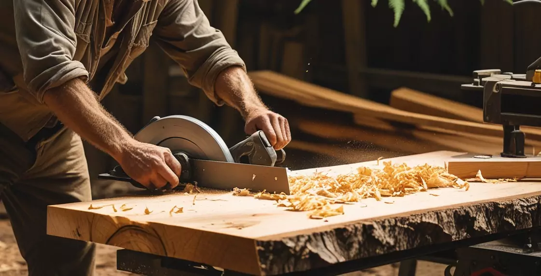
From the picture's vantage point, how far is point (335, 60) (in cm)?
526

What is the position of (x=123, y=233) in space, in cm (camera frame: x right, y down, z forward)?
(-41, 27, 208)

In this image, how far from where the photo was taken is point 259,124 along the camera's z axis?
283 cm

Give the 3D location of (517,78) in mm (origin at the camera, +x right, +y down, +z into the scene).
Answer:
(1050, -251, 3145)

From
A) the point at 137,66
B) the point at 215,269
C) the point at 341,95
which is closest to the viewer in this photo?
the point at 215,269

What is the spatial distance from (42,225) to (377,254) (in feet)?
5.48

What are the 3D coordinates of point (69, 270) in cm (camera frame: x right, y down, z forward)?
(-85, 56, 313)

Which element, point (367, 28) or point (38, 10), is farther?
point (367, 28)

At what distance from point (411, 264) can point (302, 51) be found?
6.89ft

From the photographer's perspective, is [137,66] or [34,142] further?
[137,66]

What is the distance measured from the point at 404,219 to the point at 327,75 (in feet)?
10.4

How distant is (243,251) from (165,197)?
0.66 m

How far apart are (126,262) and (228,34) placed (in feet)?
11.3

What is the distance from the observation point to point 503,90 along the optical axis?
2990 millimetres

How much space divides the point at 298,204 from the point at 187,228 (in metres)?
0.40

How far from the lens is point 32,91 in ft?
8.10

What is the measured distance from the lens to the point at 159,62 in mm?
5793

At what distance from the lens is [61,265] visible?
3.12m

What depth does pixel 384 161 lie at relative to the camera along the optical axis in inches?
117

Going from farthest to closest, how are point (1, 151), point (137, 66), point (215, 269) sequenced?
1. point (137, 66)
2. point (1, 151)
3. point (215, 269)

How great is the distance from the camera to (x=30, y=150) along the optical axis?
116 inches

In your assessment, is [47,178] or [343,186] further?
[47,178]

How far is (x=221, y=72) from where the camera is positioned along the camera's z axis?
10.3 feet
